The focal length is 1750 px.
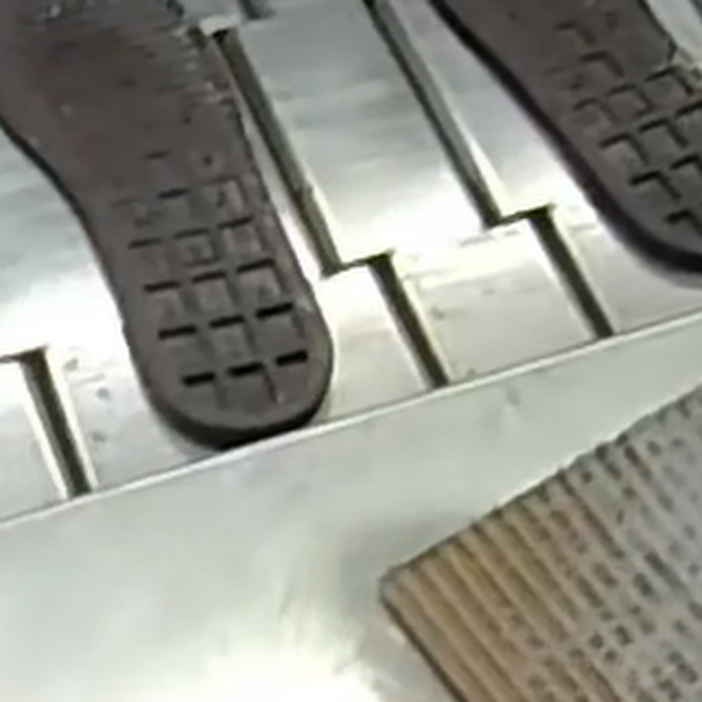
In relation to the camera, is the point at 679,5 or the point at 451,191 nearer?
the point at 451,191

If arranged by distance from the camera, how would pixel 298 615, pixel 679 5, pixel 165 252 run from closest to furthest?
1. pixel 298 615
2. pixel 165 252
3. pixel 679 5

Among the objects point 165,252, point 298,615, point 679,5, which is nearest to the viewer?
point 298,615

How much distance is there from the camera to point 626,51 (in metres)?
0.69

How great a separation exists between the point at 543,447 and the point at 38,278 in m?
0.20

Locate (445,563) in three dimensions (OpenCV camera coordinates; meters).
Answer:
(0.027, 0.062, 0.507)

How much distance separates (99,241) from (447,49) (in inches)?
6.58

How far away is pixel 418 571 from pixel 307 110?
230 mm

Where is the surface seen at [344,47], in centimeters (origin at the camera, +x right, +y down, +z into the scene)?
(-0.3, -11.9, 69.3)

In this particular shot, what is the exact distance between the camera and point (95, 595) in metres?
0.50

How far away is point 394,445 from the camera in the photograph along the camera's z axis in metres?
0.54

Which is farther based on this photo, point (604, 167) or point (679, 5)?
point (679, 5)

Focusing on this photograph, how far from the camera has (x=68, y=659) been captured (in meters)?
0.49

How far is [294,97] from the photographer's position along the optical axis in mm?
673

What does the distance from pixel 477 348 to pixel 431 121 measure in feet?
0.36

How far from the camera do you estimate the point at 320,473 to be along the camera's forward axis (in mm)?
527

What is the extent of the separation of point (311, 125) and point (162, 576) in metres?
0.23

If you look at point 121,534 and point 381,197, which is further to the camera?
point 381,197

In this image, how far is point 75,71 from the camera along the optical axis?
2.173ft

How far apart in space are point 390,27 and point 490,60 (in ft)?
0.15

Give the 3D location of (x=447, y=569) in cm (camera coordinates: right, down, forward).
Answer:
(2.8, 6.3, 50.5)

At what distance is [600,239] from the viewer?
2.111ft

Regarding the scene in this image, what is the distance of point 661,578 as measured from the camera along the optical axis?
510 mm
